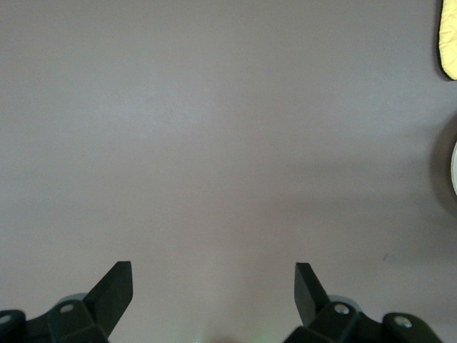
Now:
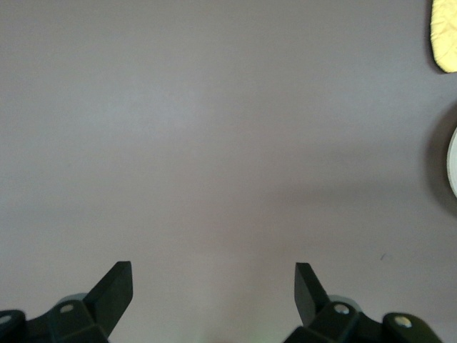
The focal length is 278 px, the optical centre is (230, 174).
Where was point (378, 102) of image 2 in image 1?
[386, 106]
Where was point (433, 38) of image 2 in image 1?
[440, 46]
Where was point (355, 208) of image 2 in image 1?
[360, 208]
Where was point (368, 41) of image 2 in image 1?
[379, 46]
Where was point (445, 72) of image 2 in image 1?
[451, 79]
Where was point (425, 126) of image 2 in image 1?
[430, 131]
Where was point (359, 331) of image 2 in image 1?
on the gripper
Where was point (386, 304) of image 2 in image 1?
[387, 304]
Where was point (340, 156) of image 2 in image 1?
[348, 157]
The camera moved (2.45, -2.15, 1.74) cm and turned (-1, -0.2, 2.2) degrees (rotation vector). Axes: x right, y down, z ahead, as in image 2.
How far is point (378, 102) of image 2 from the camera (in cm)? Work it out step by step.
In image 1: (386, 106)
Lens distortion: small
Corrected for the turn = (386, 106) rotated by (1, 0.2, -2.2) degrees = (385, 95)
Parallax in x = 385 − 378 = 7 px, too small to triangulate
Estimated depth ≈ 58.1 cm
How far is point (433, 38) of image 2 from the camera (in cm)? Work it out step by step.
In image 1: (440, 46)
Lens distortion: small
Corrected for the turn = (440, 46) rotated by (1, 0.2, -2.2) degrees = (438, 32)
Parallax in y = 32 − 38 = -6 px, too small to triangulate
Estimated depth ≈ 54.2 cm
